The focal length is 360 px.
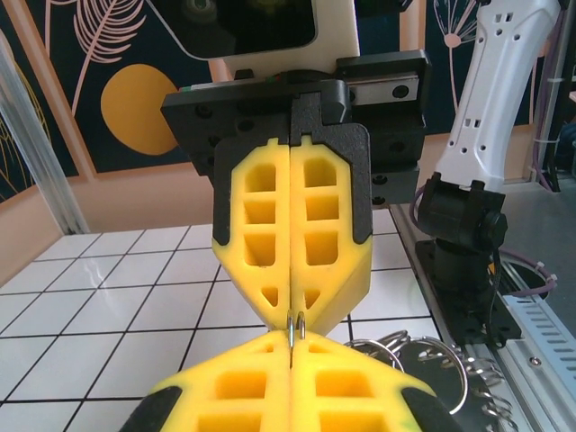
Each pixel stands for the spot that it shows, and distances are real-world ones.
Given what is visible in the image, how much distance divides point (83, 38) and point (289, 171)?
2.433 ft

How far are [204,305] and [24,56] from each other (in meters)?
0.613

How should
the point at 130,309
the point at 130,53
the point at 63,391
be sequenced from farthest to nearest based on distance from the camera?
the point at 130,53 → the point at 130,309 → the point at 63,391

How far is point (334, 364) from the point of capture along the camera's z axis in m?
0.073

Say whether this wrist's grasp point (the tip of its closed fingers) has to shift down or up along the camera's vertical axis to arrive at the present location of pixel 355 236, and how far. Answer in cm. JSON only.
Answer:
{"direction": "up", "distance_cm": 2.9}

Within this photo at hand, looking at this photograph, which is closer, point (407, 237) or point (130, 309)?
point (130, 309)

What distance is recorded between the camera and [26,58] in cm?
68.6

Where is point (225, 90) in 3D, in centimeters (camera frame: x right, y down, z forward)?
(-2.3, -4.8, 13.5)

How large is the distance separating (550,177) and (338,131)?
0.731 m

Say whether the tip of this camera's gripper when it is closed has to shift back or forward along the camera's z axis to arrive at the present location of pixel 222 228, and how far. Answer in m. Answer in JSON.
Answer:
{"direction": "forward", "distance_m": 0.021}

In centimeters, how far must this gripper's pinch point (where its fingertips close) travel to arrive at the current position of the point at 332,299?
1.9

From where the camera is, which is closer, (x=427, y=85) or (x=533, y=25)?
(x=427, y=85)

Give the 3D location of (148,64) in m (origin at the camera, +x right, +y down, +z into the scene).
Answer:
(-0.263, -0.294, 0.677)

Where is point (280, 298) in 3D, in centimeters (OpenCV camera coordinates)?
(-0.2, 2.4, 10.5)

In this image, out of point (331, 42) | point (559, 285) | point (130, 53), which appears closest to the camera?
point (331, 42)

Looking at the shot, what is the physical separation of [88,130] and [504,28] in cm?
74.7

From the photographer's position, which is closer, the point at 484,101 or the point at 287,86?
the point at 287,86

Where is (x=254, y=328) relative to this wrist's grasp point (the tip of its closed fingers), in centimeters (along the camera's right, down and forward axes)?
(-4.2, 10.6, 36.0)

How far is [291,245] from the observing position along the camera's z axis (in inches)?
4.33

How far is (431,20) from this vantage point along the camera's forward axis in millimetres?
602

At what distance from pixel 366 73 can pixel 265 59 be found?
0.038 metres

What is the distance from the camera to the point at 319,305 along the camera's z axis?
0.103 meters

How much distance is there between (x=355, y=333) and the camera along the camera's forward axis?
1.387 ft

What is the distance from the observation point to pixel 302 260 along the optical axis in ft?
0.355

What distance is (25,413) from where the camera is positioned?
1.266ft

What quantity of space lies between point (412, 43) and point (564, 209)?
1.263 ft

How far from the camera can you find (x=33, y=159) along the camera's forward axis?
75.3 cm
